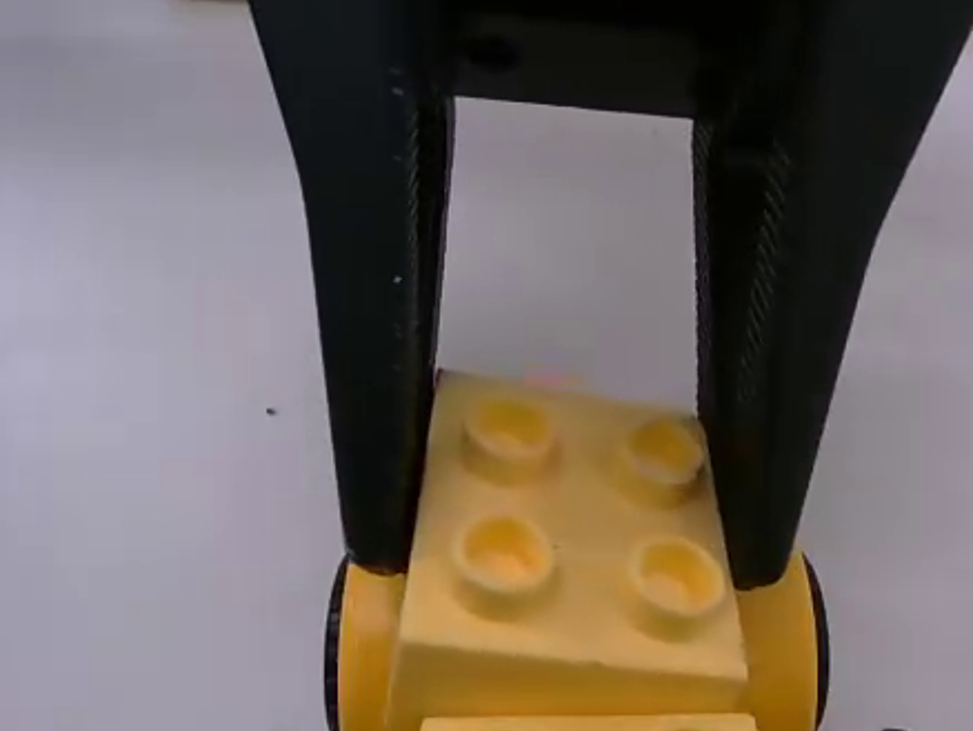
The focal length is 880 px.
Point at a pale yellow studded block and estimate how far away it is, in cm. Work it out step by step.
Location: (569, 589)
Edges: (412, 553), (723, 553)
Size in pixels = 723 - 412 = 311 px
Real size ≈ 3.2 cm
Distance = focal length * real size / size in pixels = 880 * 3.2 / 311 = 9.1 cm
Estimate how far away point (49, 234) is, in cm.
21.2
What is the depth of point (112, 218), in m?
0.22
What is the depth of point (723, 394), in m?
0.10
